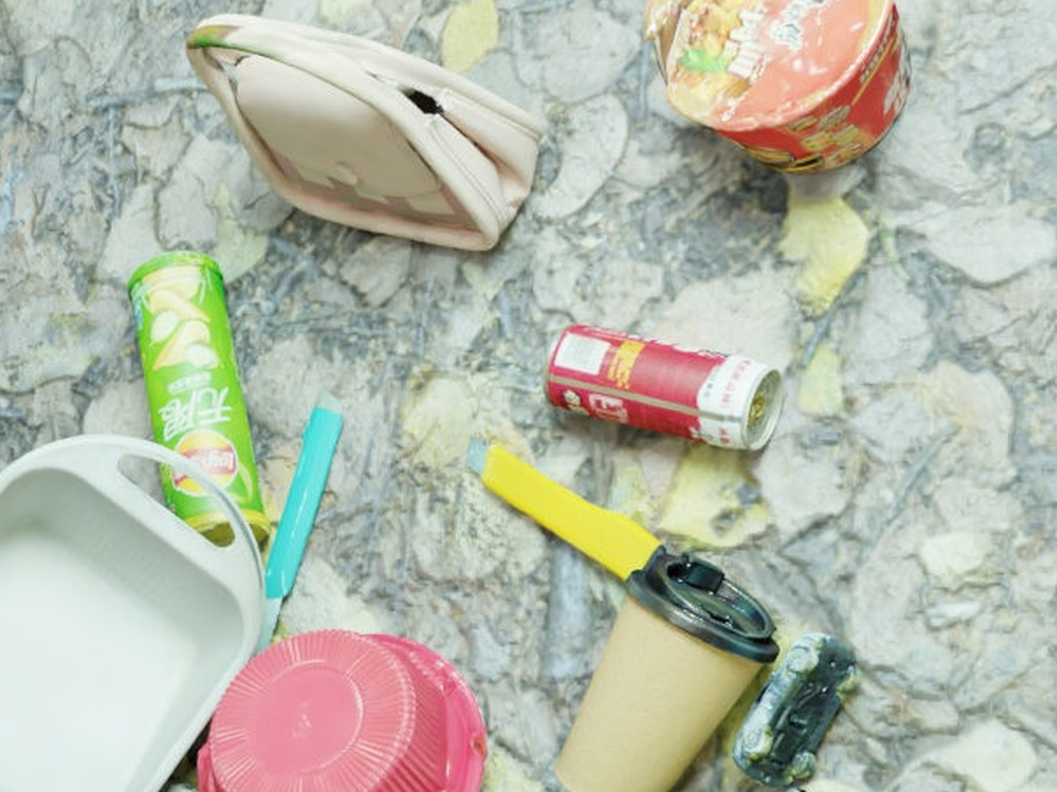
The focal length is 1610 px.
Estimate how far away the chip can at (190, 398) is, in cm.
114.1
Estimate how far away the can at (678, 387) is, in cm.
95.6
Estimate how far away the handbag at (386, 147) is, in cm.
101.4
